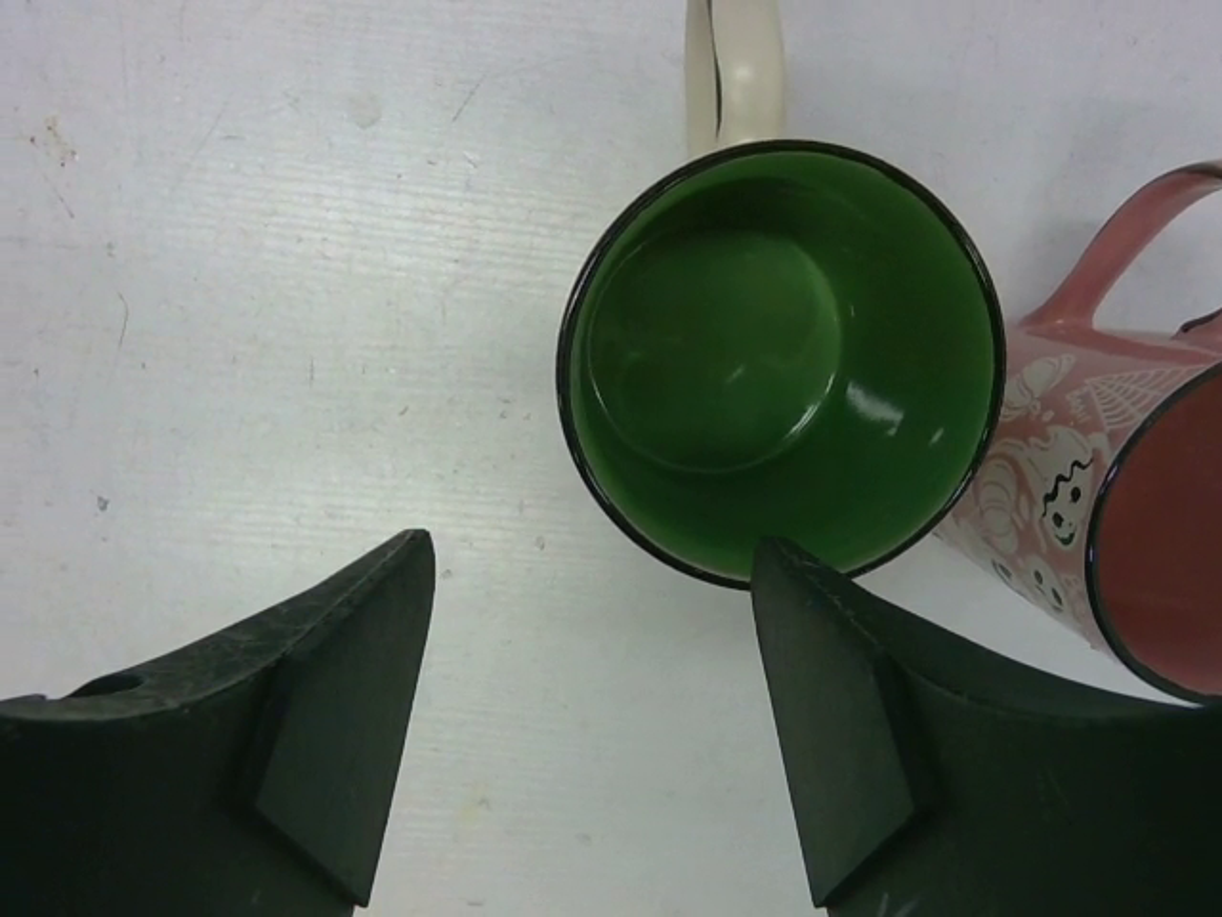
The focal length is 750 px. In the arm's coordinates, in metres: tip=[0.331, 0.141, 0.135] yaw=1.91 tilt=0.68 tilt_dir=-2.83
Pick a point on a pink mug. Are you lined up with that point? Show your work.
Pink mug: at (1043, 490)
Where the gripper would land if lowered straight down: (591, 519)
Gap right in the picture ~ 0.112 m
Gap up in the picture ~ 0.004 m
Picture right, in the arm's axes = (cos(yaw), sin(yaw)) = (cos(1.91), sin(1.91)) = (-0.333, 0.943)
Picture up, in the arm's axes = (-sin(yaw), cos(yaw)) = (-0.943, -0.333)
Move = gap right * picture right + gap up * picture up = 0.112 * (-0.333, 0.943) + 0.004 * (-0.943, -0.333) = (-0.041, 0.104) m
New position = tip + move = (0.331, 0.141) + (-0.041, 0.104) = (0.290, 0.245) m
Distance to move = sqrt((-0.041)**2 + 0.104**2) = 0.112 m
Lined up (within 0.02 m)? 0.112 >= 0.02, so no
